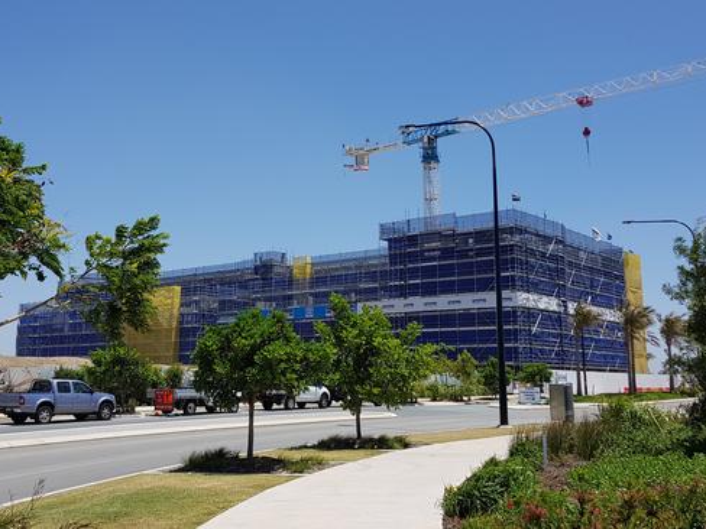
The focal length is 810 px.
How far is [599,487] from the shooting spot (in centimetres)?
984

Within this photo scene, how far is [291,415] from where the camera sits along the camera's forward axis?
3746cm

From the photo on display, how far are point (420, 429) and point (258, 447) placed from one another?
8.69 meters

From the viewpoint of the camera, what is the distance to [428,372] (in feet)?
66.7

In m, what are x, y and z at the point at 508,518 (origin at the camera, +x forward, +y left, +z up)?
(7.97, -1.51, -2.47)

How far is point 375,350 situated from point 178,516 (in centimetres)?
1038

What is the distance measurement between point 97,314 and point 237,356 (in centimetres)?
834

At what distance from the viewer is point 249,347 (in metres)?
16.4

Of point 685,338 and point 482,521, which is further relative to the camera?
point 685,338

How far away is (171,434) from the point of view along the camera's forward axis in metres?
27.2

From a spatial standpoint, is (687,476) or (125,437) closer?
(687,476)

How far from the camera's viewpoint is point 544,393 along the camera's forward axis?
66.2 m

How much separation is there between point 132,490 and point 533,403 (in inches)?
1821

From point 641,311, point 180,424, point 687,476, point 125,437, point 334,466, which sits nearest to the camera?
point 687,476

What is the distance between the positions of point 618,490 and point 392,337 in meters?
11.6

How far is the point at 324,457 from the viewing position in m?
18.3

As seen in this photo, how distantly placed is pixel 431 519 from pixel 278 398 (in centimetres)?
3749

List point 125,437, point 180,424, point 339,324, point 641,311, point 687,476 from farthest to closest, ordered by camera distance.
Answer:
point 641,311 > point 180,424 > point 125,437 > point 339,324 > point 687,476

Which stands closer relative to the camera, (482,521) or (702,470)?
(482,521)

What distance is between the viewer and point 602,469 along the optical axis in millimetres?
11404

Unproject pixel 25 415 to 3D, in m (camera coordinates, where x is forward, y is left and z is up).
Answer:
(32.26, 13.34, -6.16)

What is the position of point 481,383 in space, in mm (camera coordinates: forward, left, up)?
(69866, -10902, -10204)

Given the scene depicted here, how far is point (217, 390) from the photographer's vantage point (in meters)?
16.7
